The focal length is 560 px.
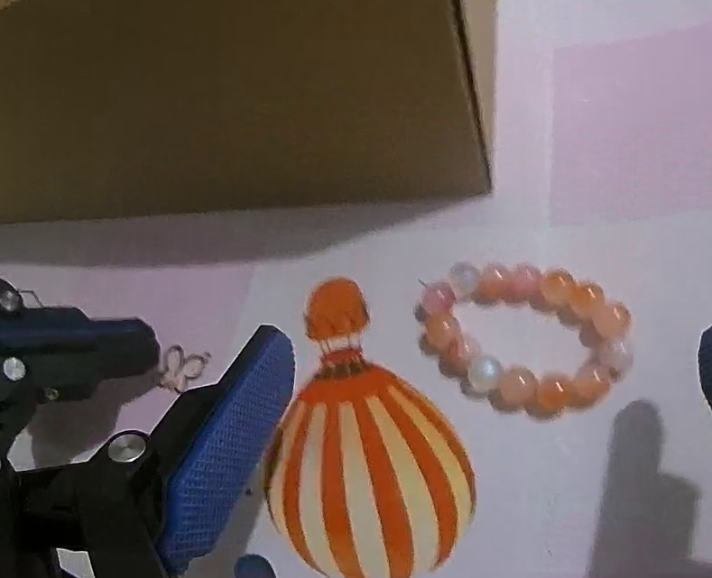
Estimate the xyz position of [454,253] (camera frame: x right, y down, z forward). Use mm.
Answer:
(31, -11, 173)

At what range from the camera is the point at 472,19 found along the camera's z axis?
0.139 metres

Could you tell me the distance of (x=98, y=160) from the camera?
0.654 ft

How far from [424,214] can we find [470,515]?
9.9cm

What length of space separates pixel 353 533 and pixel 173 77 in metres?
0.137

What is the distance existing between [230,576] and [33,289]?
6.53 inches

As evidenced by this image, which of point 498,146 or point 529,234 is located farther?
point 498,146

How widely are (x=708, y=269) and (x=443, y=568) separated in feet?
0.361

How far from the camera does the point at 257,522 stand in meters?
0.150

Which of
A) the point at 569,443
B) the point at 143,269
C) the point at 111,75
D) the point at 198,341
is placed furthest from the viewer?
the point at 143,269

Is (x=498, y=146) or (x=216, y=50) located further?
(x=498, y=146)

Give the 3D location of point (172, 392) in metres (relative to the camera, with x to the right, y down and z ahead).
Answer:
(-0.064, 0.037, 0.181)

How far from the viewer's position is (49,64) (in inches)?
6.09

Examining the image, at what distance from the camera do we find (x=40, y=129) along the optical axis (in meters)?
0.188

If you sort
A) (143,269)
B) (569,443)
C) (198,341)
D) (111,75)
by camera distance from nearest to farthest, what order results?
(569,443) → (111,75) → (198,341) → (143,269)

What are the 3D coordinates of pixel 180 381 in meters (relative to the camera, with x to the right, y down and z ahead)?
(-0.061, 0.033, 0.183)

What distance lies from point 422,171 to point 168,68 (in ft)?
0.286

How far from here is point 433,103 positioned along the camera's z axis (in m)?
0.147

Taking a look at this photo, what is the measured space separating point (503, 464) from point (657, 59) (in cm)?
16.3

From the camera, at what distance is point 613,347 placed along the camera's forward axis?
136mm

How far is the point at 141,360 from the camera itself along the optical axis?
6.62 inches

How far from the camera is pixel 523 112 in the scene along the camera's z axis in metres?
0.194

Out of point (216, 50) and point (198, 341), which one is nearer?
point (216, 50)
